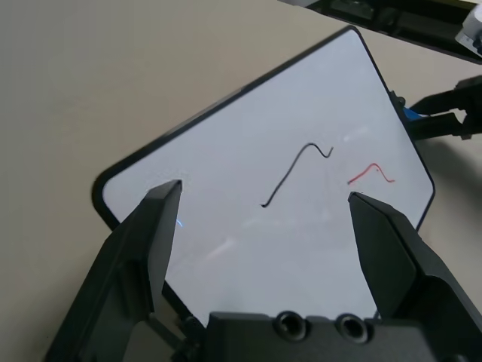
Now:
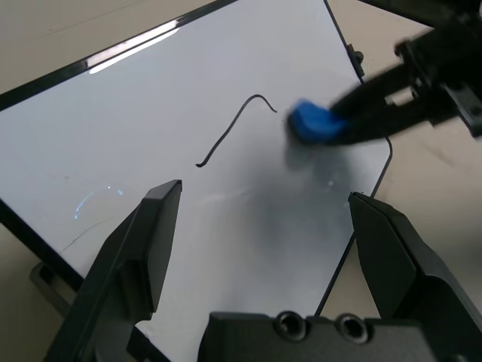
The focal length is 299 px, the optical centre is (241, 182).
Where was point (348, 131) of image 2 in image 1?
moved
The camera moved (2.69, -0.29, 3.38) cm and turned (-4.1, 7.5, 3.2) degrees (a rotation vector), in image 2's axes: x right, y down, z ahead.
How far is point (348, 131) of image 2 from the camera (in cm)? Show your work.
Same point in image 1: it moved, so can't triangulate
Depth ≈ 22.9 cm
